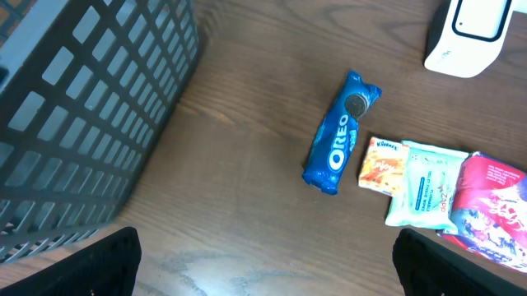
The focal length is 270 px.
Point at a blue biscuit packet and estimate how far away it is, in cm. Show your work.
Pixel: (333, 143)
Endpoints: (316, 186), (363, 81)
Size in the image = √((363 - 316)² + (186 - 81)²) = 115 px
Real size ≈ 17.6 cm
Distance = focal length · real size / size in the image = 270 · 17.6 / 115 = 41.3 cm
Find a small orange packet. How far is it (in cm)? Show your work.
Pixel: (387, 153)
Endpoints: (378, 191), (392, 141)
Size in the image = √((392 - 378)² + (191 - 141)²) = 52 px
Real size ≈ 7.3 cm
Distance = focal length · real size / size in the image = 270 · 7.3 / 52 = 37.9 cm
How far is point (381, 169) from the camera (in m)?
0.368
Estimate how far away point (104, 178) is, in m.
0.293
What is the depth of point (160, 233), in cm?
37.5
